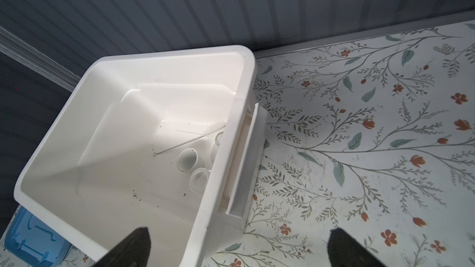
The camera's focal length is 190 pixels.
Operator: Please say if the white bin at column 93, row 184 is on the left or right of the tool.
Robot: Left.
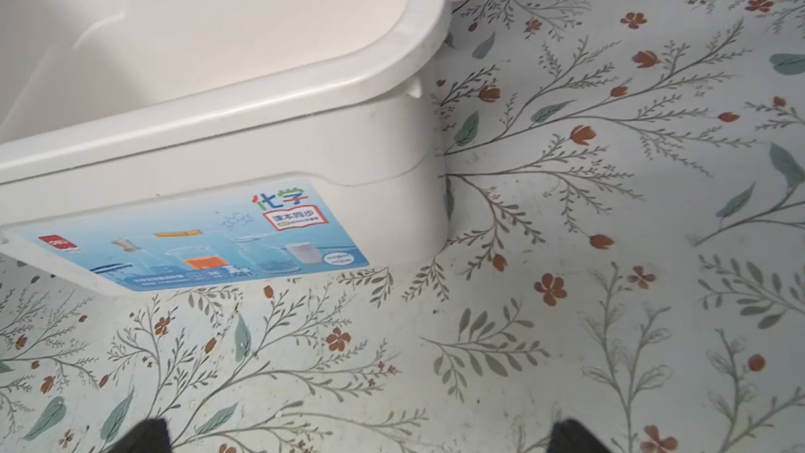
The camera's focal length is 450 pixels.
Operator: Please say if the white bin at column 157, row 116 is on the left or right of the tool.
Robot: Left.
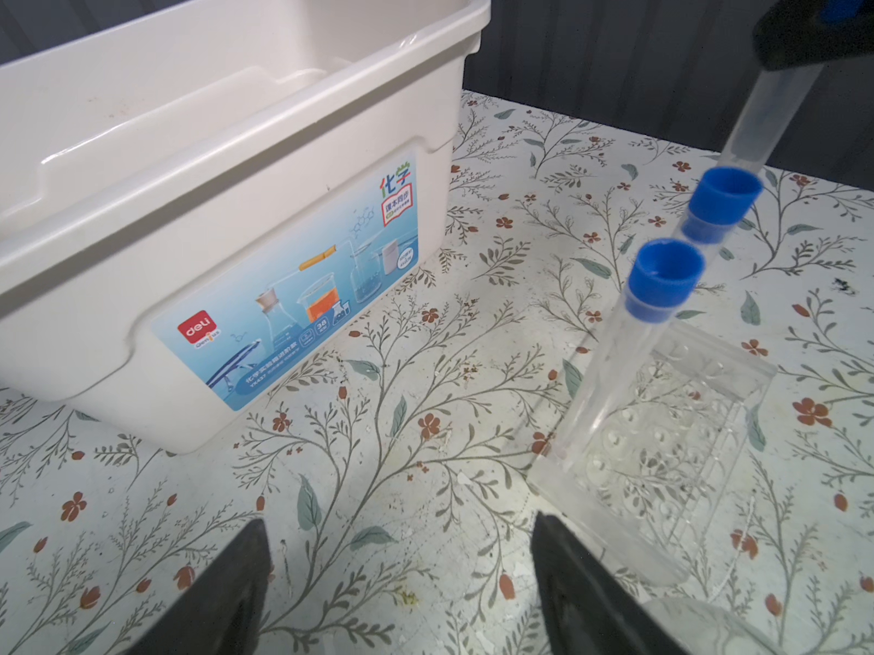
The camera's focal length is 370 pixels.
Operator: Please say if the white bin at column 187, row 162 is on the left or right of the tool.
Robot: Left.
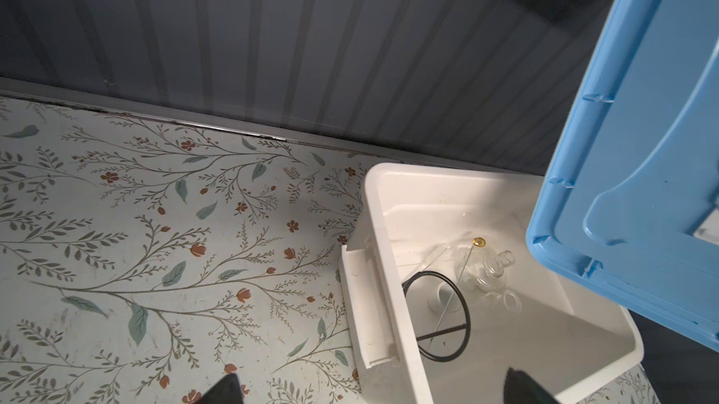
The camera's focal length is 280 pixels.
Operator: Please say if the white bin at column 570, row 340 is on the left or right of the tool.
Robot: Right.
